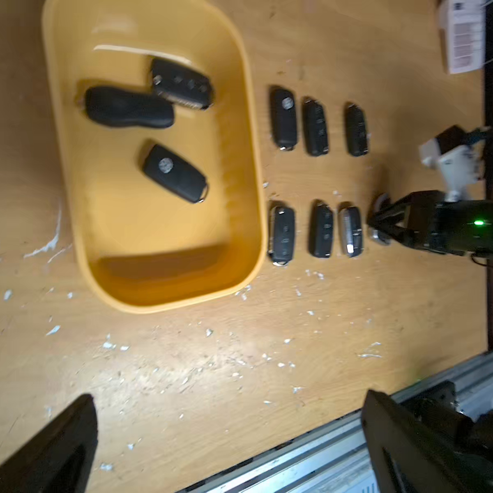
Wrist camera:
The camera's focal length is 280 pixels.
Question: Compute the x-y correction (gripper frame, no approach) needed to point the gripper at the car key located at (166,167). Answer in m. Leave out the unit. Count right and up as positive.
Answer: -0.060, 0.032

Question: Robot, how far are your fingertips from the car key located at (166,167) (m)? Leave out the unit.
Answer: 0.230

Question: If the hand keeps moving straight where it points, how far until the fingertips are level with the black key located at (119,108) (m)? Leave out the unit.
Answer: 0.220

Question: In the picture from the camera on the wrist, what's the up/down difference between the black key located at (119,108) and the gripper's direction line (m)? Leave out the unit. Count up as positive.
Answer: 0.082

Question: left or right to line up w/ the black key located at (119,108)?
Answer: left

